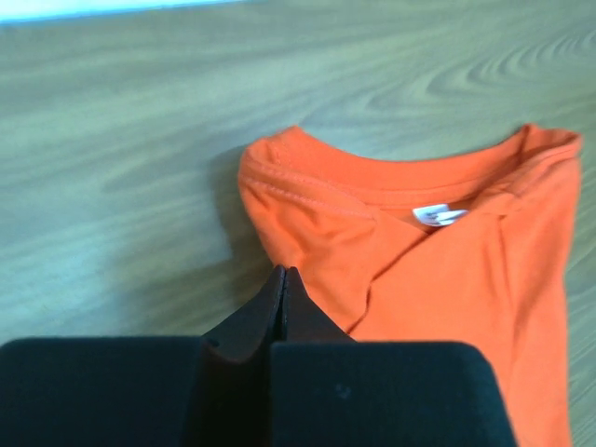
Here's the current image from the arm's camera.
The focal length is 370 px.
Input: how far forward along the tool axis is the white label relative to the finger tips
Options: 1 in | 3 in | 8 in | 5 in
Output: 3 in
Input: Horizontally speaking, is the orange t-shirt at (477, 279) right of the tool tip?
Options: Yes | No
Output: Yes
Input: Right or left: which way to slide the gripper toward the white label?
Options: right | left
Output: right
